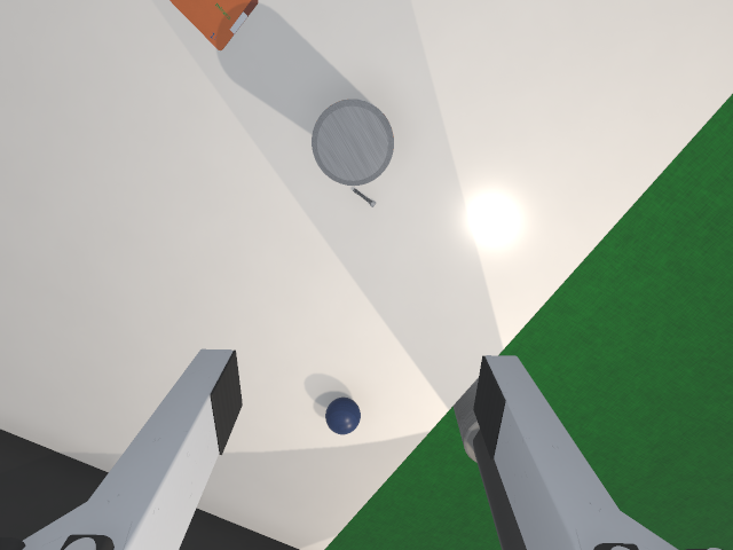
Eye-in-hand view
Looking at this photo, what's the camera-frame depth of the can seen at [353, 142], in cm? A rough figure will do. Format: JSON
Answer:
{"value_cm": 25}
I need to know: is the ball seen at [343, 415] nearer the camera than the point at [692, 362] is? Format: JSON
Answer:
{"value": true}
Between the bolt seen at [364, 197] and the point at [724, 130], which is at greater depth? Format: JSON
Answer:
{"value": "point at [724, 130]"}
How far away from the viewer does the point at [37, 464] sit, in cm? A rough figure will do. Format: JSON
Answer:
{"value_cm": 52}
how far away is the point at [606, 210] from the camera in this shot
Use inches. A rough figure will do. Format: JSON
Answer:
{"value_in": 16}
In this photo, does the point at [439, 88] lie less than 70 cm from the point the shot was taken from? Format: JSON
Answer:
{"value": true}
